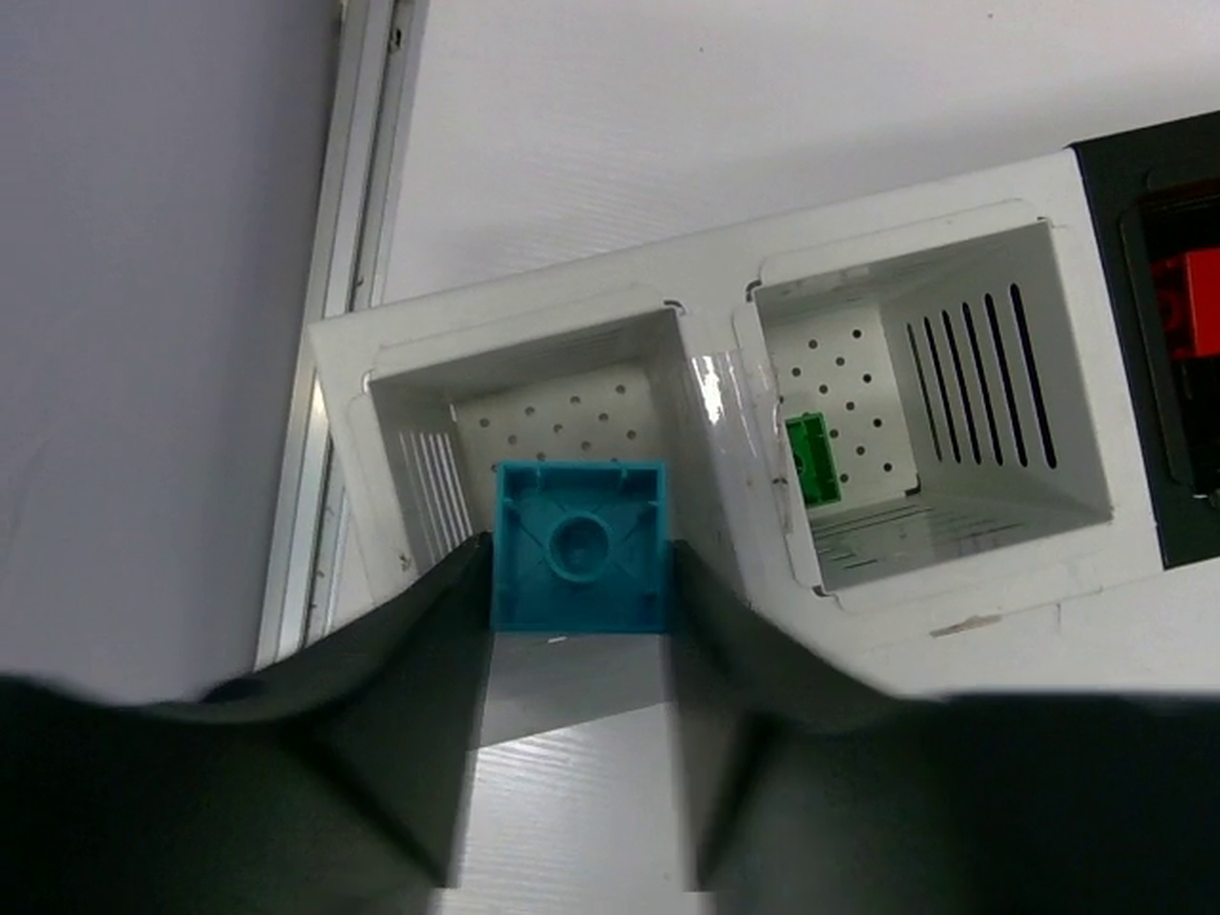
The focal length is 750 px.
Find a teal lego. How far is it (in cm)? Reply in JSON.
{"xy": [582, 534], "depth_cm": 13.7}
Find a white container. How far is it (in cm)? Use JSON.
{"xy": [534, 334], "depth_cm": 17.3}
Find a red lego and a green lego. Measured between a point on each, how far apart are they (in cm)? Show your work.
Red lego: at (1198, 302), depth ~ 22.3 cm
Green lego: at (814, 458), depth ~ 27.0 cm
Difference in the image plane ~ 11.4 cm
Depth difference = 27.0 - 22.3 = 4.7 cm
Straight-line distance = sqrt(difference in the image plane**2 + depth difference**2) = sqrt(11.4**2 + 4.7**2) = 12.3 cm
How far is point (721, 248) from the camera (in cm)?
17.5
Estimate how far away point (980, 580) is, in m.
0.178
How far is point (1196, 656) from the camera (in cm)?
31.3
